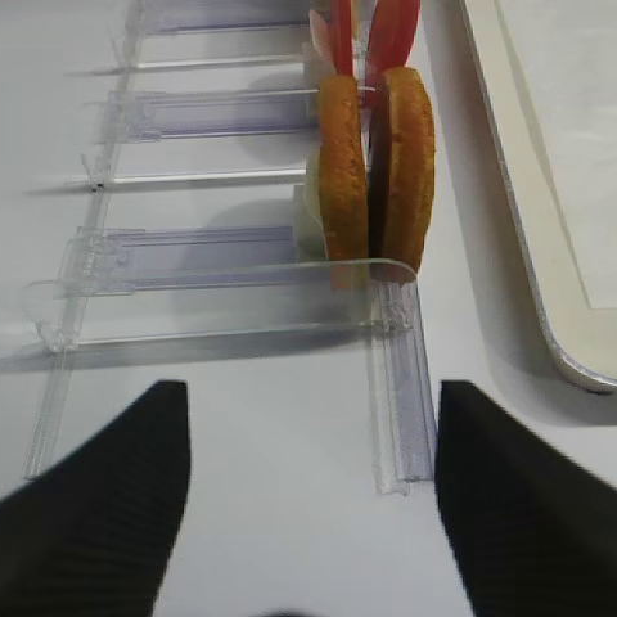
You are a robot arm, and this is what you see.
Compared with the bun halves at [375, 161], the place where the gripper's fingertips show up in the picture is lower.
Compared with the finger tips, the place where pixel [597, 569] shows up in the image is lower.
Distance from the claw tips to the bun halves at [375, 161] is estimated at 182 millimeters.
